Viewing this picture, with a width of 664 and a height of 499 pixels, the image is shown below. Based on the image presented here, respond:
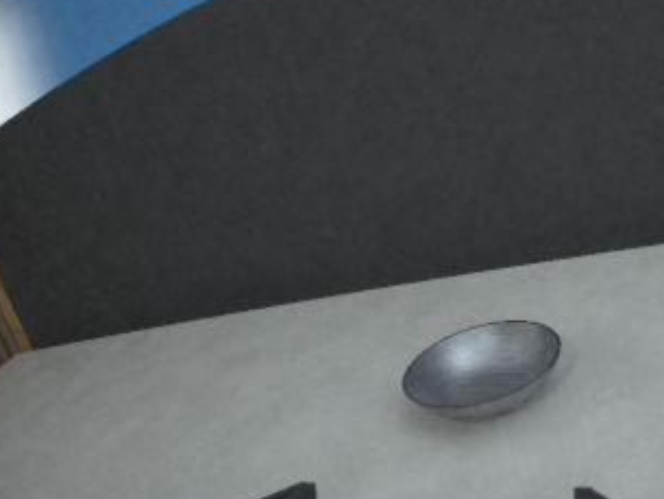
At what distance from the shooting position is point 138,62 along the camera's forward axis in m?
0.850

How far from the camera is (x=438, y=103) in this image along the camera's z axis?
684 millimetres

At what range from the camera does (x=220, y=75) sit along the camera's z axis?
79.7 centimetres

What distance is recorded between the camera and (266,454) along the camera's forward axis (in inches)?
19.10

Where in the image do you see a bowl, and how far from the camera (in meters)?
(484, 369), 0.471 meters

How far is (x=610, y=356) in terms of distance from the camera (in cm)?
42.8

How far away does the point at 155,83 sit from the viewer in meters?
0.849
